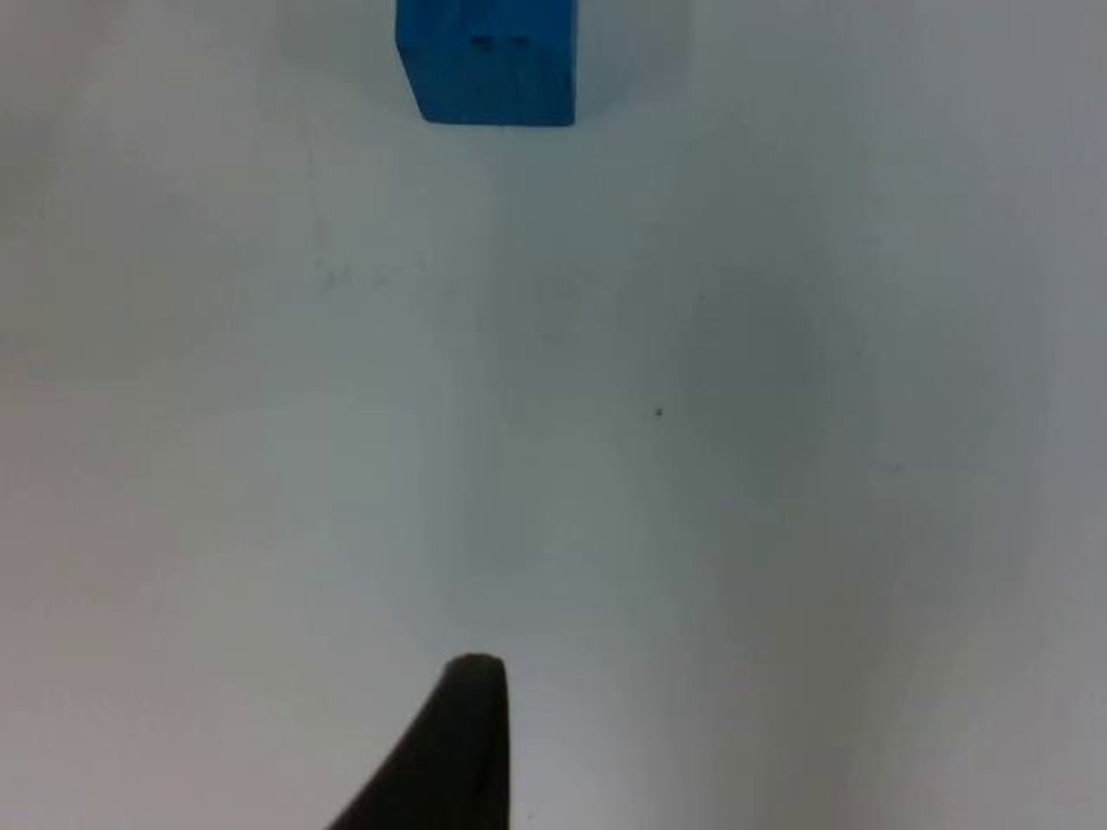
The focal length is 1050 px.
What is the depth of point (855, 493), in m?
0.323
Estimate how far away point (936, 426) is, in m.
0.325
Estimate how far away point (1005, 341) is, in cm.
32.8
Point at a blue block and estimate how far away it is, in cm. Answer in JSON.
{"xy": [485, 63], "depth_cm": 30.4}
